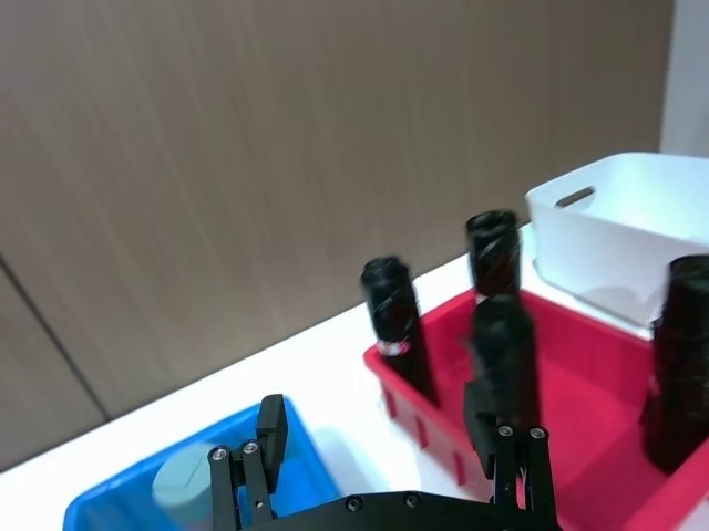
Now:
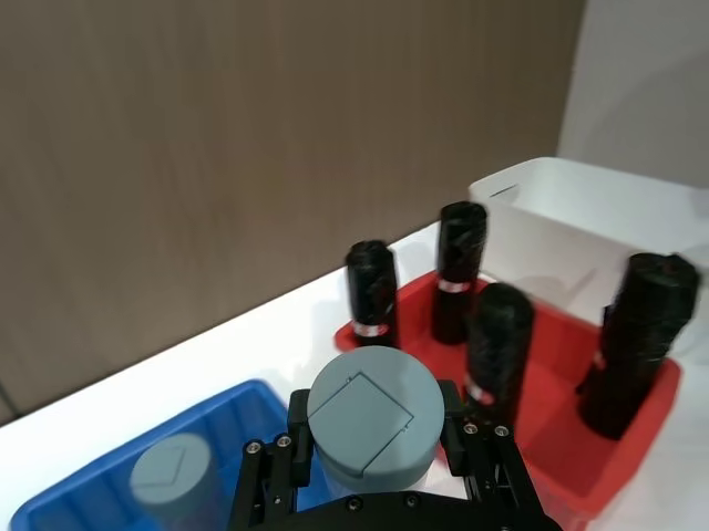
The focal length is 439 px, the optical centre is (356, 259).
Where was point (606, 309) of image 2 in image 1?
[654, 323]
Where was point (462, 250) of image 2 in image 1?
[490, 263]
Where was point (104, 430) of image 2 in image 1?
[169, 437]
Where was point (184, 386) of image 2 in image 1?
[239, 400]
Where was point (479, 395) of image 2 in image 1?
hidden
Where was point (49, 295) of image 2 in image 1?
[125, 317]
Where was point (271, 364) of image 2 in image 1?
[319, 381]
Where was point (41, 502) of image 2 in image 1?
[91, 494]
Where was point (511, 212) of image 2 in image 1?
[569, 218]
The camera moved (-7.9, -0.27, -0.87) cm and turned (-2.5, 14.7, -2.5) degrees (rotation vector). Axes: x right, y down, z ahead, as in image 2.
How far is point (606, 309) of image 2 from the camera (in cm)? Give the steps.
Same point in image 1: (654, 323)
Lens distortion: small
With the camera's turn undone = (654, 323) rotated by (2.5, -14.7, 2.5) degrees = (508, 306)
Parallax in x = 508 - 606 = -98 px
Pixels from centre = 508 - 356 = 152 px
Depth = (focal length * move right - pixels from centre * move ahead) / parallax = (439 * (-7.9) - 152 * (-0.87)) / (-98) = (-3468.1 - (-132.24)) / (-98) = -3335.86 / (-98) = 34.0 cm
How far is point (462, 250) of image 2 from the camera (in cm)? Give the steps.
Same point in image 1: (490, 263)
Lens distortion: small
With the camera's turn undone = (490, 263) rotated by (2.5, -14.7, 2.5) degrees = (374, 247)
Parallax in x = 374 - 462 = -88 px
Pixels from centre = 374 - 356 = 18 px
Depth = (focal length * move right - pixels from centre * move ahead) / parallax = (439 * (-7.9) - 18 * (-0.87)) / (-88) = (-3468.1 - (-15.66)) / (-88) = -3452.44 / (-88) = 39.2 cm
